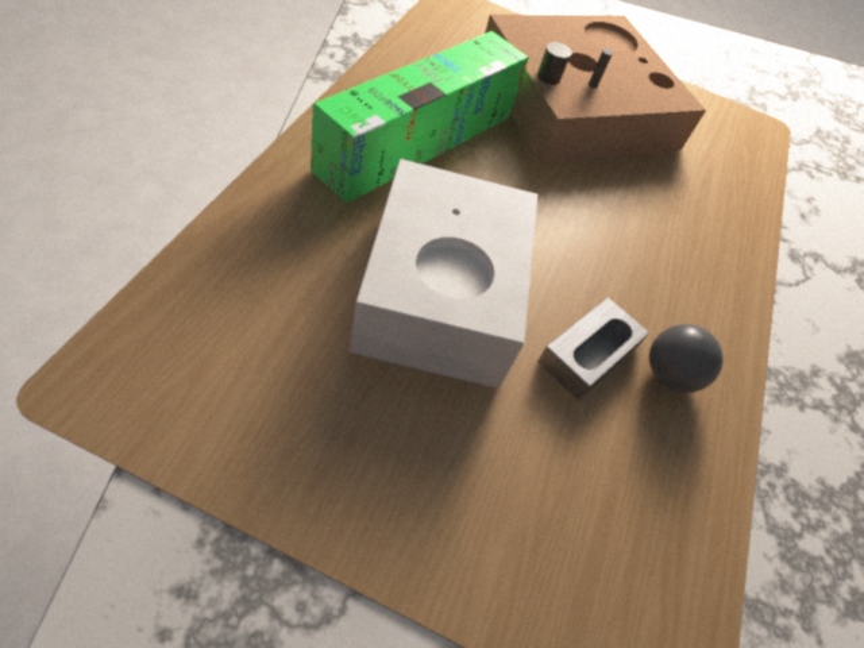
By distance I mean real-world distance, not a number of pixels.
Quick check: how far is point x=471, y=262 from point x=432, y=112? ~14 cm.
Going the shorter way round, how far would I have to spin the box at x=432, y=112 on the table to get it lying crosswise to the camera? ~45°.
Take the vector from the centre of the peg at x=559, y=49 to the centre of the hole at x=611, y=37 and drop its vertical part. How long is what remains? ~11 cm.
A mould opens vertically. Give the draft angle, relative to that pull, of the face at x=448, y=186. ~90°.
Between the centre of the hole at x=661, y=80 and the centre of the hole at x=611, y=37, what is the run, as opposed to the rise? ~7 cm.
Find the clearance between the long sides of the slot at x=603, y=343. ~2 cm.
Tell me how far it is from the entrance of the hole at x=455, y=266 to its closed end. ~1 cm.
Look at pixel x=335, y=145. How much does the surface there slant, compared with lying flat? ~90°.
